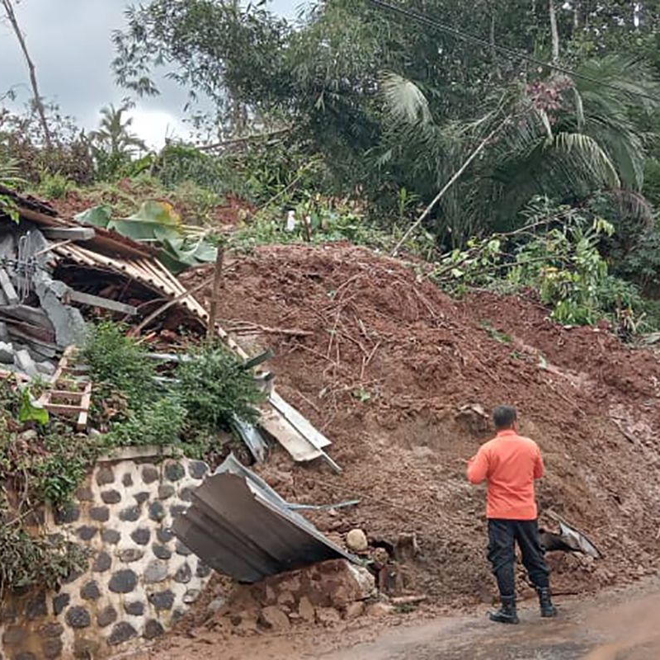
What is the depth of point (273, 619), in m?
7.08
